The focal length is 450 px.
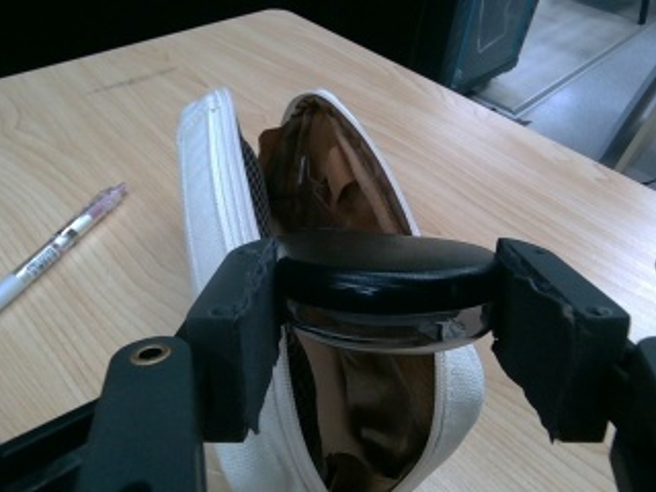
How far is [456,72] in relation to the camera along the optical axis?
4.852ft

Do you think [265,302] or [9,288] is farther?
[9,288]

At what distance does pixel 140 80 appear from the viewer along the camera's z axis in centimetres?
44.1

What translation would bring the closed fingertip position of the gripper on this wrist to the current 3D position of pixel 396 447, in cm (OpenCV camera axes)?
(0.9, 6.0, 3.5)

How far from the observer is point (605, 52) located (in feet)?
6.889

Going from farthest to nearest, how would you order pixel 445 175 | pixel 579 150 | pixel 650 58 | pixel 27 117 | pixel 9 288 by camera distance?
pixel 650 58 → pixel 579 150 → pixel 27 117 → pixel 445 175 → pixel 9 288

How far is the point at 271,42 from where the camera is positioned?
1.695 ft

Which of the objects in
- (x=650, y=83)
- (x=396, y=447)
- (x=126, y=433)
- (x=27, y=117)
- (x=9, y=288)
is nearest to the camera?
(x=126, y=433)

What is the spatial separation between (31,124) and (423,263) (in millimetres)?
410

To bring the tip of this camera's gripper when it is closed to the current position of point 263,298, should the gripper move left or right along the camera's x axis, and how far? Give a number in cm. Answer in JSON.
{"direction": "left", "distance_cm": 2.6}

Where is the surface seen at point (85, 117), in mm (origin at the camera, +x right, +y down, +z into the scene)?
(-209, -111, 393)

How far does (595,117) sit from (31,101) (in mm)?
1860

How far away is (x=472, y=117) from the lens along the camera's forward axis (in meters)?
0.428

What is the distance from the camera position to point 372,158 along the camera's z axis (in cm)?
19.3

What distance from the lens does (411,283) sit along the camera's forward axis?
0.084 metres

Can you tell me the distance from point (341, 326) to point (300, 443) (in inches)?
1.64

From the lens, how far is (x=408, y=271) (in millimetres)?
86

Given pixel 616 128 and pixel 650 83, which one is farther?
pixel 616 128

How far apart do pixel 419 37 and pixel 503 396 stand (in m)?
1.320

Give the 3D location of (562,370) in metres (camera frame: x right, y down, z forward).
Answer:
(0.038, 0.020, 0.071)

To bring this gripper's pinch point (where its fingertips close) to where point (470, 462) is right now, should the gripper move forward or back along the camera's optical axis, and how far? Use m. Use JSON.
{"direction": "forward", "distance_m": 0.099}

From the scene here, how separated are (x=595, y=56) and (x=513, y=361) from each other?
2.523 meters

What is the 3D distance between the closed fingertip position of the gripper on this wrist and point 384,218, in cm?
7.3

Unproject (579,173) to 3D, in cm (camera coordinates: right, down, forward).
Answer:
(21.8, -6.3, 37.4)

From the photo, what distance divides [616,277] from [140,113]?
1.320 ft

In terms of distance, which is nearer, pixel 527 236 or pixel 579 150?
pixel 527 236

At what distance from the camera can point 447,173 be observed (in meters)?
0.365
